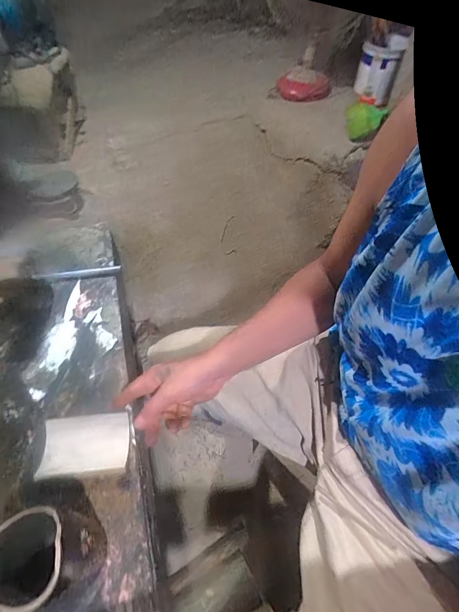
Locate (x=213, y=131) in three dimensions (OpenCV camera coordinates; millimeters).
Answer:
(-66, -699, 1338)

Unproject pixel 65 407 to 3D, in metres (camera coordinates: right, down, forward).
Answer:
(-0.240, 0.148, 0.488)

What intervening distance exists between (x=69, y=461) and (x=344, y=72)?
1.64 meters

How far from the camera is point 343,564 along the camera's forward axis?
1.370ft

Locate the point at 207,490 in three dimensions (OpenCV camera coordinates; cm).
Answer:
(-6.0, 49.8, 89.9)

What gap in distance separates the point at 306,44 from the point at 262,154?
0.46 meters

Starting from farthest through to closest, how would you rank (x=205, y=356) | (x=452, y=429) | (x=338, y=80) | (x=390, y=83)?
(x=338, y=80) > (x=390, y=83) > (x=205, y=356) > (x=452, y=429)

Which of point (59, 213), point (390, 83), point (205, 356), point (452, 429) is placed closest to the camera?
point (452, 429)

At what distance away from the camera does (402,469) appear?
0.34 m

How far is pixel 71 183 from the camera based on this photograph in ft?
3.46

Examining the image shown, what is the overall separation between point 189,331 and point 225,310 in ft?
1.84

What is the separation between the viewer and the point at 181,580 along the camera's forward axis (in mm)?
745

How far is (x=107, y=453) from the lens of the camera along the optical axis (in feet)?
1.41

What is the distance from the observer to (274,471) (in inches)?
36.28

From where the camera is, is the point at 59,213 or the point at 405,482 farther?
the point at 59,213

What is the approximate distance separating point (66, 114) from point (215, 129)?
1.799ft

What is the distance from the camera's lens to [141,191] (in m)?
1.29

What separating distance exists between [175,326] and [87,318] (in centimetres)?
55.7

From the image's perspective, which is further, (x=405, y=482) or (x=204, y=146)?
(x=204, y=146)

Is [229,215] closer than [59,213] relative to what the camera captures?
No

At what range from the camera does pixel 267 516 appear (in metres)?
0.86

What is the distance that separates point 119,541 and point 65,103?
136.3 centimetres

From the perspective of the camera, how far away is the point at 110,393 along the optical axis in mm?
501
